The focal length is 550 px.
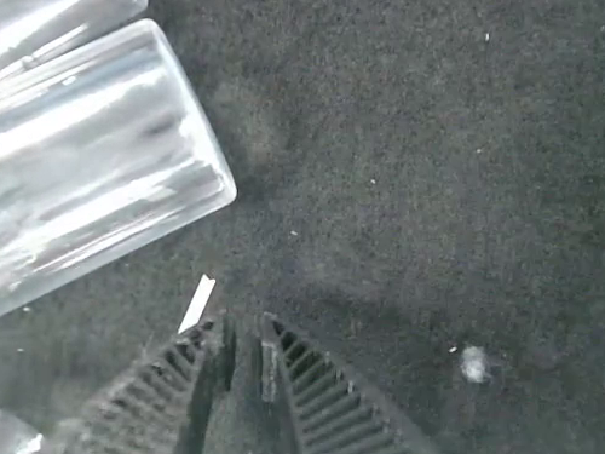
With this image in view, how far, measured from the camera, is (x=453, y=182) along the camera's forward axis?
14.4 cm

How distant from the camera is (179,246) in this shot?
0.140 m

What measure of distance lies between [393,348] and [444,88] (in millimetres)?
68

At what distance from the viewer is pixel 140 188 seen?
136 millimetres

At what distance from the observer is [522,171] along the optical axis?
0.476 ft

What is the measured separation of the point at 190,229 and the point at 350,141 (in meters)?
0.047

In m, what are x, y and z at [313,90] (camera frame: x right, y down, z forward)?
(0.003, -0.036, 0.144)

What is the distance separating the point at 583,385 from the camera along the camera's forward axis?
141mm

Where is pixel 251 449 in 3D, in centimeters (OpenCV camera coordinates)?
(-1.3, 5.6, 13.6)

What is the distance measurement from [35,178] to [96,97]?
25 millimetres

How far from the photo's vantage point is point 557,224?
144mm

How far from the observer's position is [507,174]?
0.475ft

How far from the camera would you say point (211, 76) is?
0.144 meters

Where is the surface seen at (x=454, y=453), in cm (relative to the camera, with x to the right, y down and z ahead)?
(3.8, 5.7, 13.8)

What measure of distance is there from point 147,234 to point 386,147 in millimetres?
65

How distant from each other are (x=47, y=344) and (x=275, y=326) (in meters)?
0.060

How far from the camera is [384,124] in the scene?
14.4 centimetres

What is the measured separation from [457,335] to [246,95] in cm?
8.2
